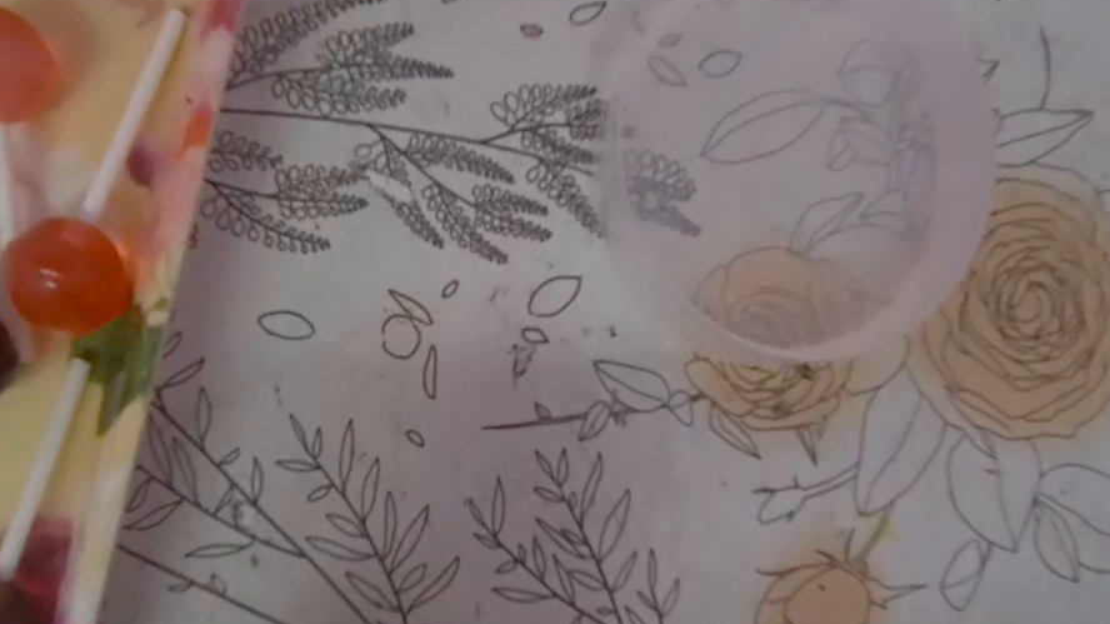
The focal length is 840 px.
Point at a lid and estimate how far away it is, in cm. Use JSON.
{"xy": [798, 113], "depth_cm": 13.0}
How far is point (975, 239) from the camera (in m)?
0.132
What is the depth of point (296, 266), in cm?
12.3
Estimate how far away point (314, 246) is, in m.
0.123
